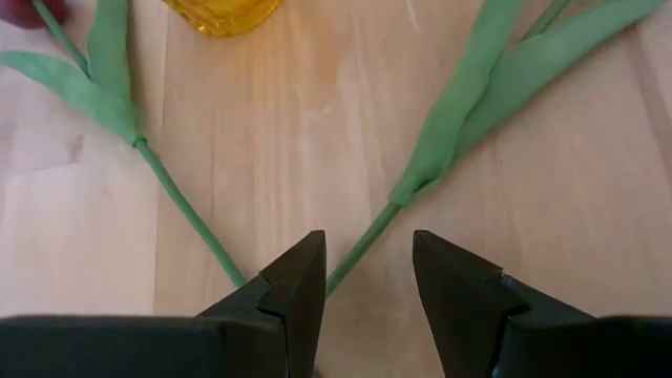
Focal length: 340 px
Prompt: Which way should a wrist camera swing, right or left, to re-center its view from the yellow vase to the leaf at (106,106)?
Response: left

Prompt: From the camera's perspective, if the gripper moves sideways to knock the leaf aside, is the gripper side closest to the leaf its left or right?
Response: left

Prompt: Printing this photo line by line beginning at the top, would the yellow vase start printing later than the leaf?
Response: no

